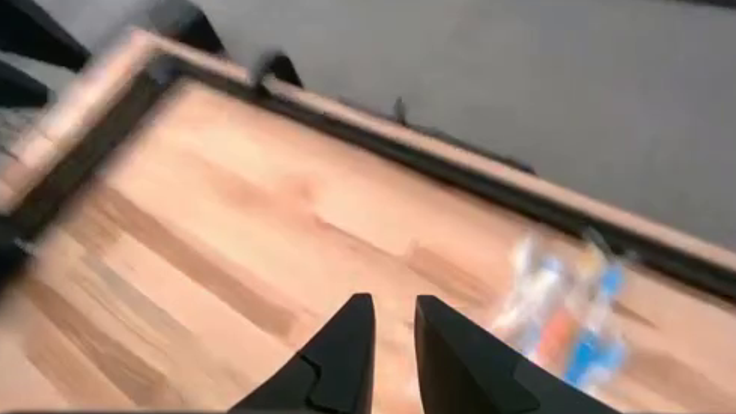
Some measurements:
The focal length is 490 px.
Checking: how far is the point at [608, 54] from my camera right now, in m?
1.654 m
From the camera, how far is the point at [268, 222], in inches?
21.5 in
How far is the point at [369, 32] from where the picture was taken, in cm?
197.3 cm
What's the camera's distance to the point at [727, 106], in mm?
1462 mm
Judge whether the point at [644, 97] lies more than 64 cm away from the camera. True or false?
true
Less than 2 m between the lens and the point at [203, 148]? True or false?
true
